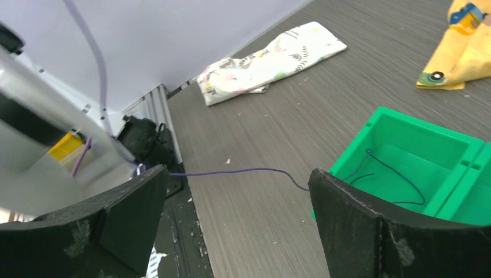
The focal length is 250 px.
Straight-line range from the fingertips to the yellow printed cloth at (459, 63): 16.7 inches.
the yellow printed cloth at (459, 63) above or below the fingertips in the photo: Above.
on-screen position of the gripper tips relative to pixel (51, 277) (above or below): Above.
